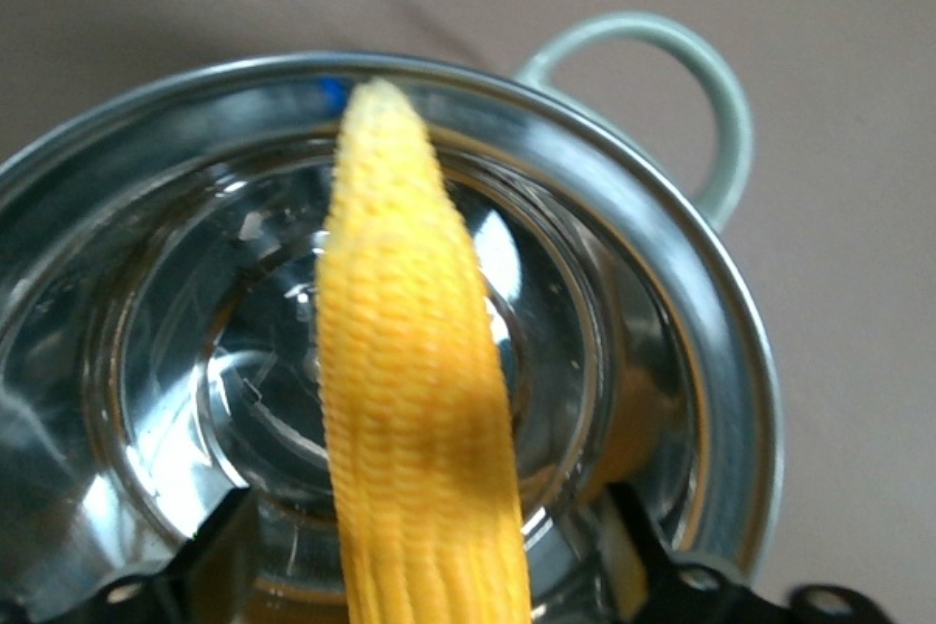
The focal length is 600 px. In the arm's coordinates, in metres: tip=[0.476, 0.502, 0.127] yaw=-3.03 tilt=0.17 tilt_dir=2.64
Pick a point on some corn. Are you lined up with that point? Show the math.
Corn: at (415, 365)
Going straight down, the gripper lands at: (434, 494)
Offset right in the image: about -0.003 m
Offset up in the image: about 0.041 m
Image right, in the arm's axes = (cos(yaw), sin(yaw)) = (cos(-3.03), sin(-3.03)) = (-0.994, -0.111)
Image up, in the arm's axes = (-sin(yaw), cos(yaw)) = (0.111, -0.994)
Move = offset right * image right + offset up * image up = -0.003 * (-0.994, -0.111) + 0.041 * (0.111, -0.994) = (0.008, -0.040) m
New position = tip + move = (0.476, 0.502) + (0.008, -0.040) = (0.484, 0.462) m
Length of the move = sqrt(0.008^2 + (-0.040)^2) = 0.041 m
Lined up (within 0.02 m)? 0.041 >= 0.02, so no
